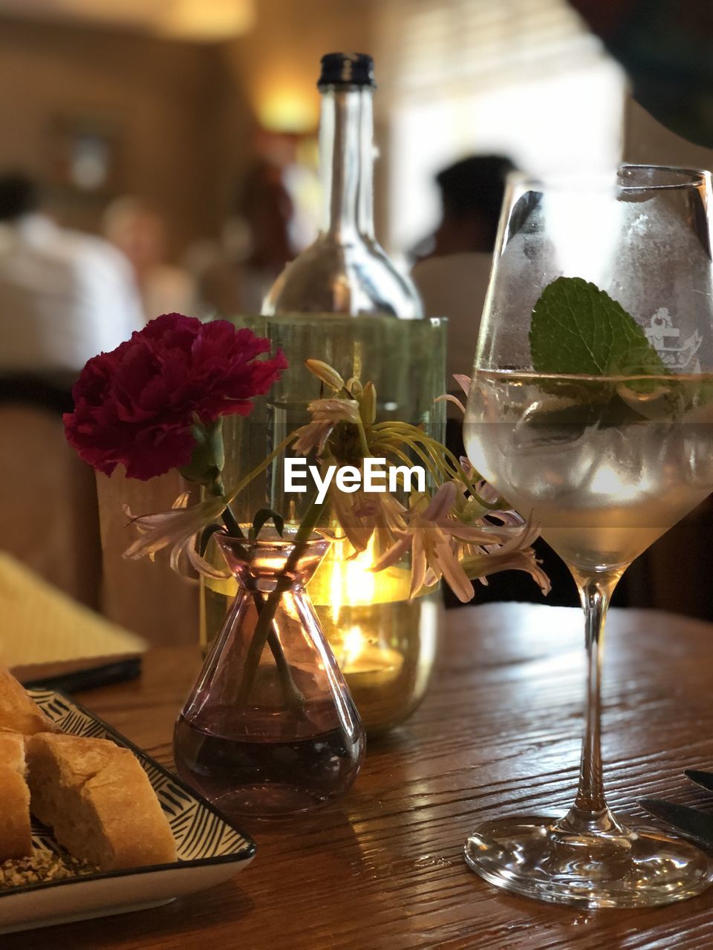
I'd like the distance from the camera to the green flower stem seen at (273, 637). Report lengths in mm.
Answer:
688
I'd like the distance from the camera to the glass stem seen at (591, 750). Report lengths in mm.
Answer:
654
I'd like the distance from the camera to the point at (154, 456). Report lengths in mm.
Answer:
635
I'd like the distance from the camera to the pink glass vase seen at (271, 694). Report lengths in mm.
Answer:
682
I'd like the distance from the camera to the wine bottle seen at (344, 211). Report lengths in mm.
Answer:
844
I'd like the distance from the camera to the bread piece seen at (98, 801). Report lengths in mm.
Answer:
611
